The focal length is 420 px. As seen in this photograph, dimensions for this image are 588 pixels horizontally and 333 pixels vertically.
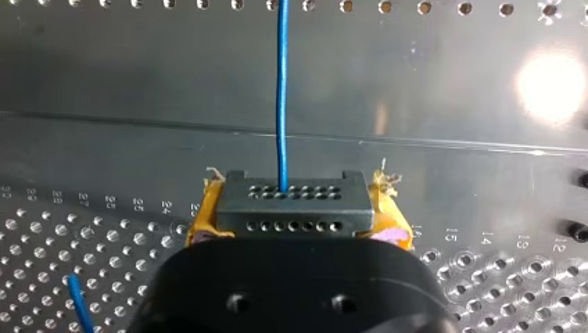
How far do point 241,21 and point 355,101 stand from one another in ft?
0.28

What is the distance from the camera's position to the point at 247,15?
25.3 cm

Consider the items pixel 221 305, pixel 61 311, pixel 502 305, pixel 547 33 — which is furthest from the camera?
pixel 61 311

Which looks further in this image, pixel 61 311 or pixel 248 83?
pixel 61 311

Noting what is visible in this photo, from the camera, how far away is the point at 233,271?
3.17 inches

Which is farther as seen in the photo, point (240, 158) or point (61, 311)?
point (61, 311)

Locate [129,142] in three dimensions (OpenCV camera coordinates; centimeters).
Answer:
(-11.6, -2.5, 29.2)

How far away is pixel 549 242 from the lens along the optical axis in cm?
25.9

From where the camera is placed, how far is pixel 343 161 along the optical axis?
0.27 metres

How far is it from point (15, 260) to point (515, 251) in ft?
1.23

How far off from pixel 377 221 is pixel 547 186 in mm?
183

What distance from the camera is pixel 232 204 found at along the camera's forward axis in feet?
0.37

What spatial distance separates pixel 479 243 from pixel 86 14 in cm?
29.2

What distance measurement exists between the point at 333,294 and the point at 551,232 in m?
0.24

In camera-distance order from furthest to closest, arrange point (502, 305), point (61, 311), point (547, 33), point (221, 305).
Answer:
point (61, 311) → point (502, 305) → point (547, 33) → point (221, 305)

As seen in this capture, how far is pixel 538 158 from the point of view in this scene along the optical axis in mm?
245

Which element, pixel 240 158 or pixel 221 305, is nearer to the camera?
pixel 221 305

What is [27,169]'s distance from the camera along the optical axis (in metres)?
0.31

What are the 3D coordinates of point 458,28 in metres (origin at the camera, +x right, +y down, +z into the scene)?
(0.090, -0.083, 0.233)

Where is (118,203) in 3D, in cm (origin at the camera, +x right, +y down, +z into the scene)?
(-13.0, 1.8, 30.8)

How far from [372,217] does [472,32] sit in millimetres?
171

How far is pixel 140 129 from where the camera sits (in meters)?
0.29

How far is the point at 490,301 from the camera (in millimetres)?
277
